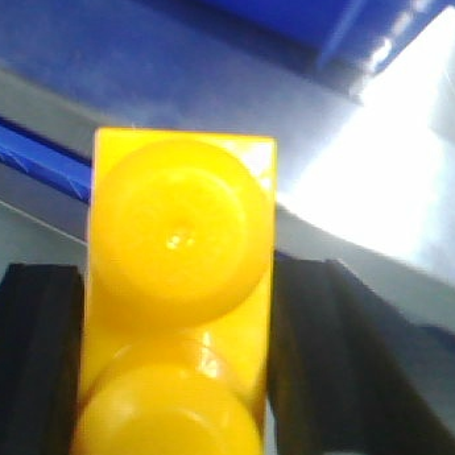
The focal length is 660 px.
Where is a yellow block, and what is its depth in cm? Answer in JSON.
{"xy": [181, 292], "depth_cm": 9.2}
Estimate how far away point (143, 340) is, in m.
0.101
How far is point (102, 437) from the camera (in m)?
0.089
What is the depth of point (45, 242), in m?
1.048
